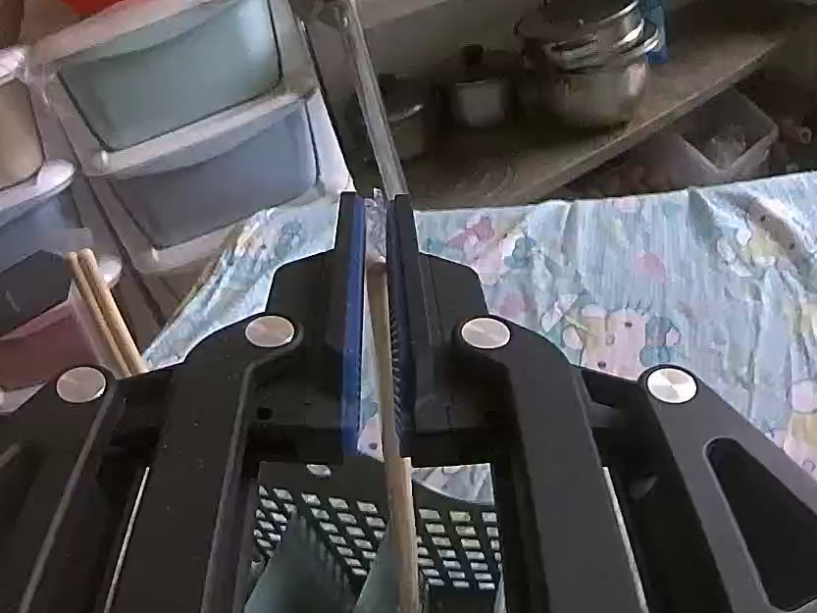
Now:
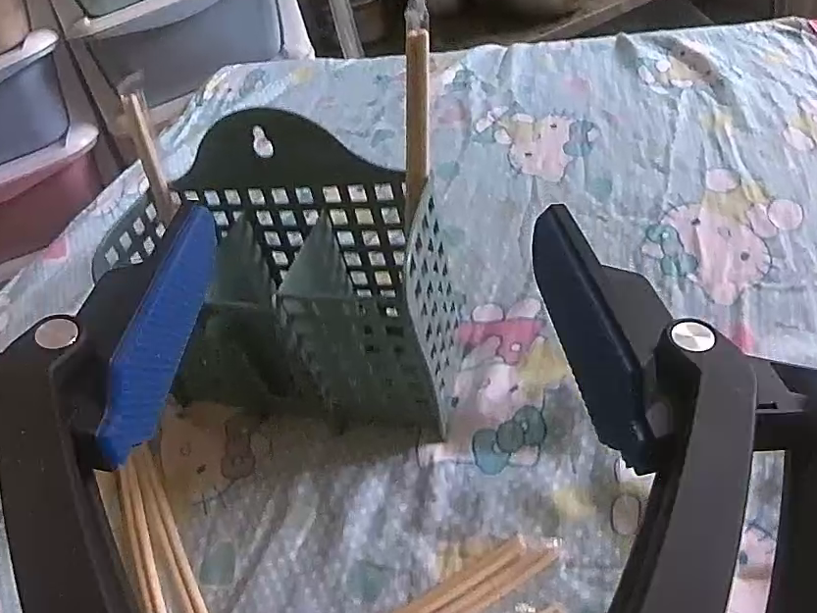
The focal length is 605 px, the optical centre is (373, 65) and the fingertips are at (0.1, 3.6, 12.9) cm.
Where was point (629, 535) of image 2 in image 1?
out of view
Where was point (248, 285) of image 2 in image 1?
[314, 586]
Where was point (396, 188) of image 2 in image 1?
[475, 515]
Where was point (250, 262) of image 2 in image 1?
[314, 562]
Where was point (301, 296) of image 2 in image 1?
out of view
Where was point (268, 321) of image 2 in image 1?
out of view
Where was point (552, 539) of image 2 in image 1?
out of view
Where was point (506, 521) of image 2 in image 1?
out of view
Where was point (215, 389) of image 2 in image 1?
out of view
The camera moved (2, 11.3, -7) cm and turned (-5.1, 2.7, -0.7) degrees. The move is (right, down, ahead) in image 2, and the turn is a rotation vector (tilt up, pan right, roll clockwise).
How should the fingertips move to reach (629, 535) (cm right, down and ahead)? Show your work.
Match in image 1: out of view, so can't triangulate
Estimated depth ≈ 18.3 cm
Right of the camera ≈ 11.0 cm
Down from the camera ≈ 20.3 cm
Offset = (right, down, depth) - fingertips = (11.0, 20.3, 18.3) - (0.1, 3.6, 12.9) = (10.9, 16.7, 5.4) cm
Would closing now pinch that exact spot? no
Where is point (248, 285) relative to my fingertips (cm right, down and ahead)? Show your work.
Match in image 1: (314, 586)
Lens distortion: too large to triangulate
Estimated depth ≈ 31.0 cm
Right of the camera ≈ -6.8 cm
Down from the camera ≈ 12.1 cm
Offset = (right, down, depth) - fingertips = (-6.8, 12.1, 31.0) - (0.1, 3.6, 12.9) = (-6.9, 8.5, 18.1) cm
Would closing now pinch that exact spot? no
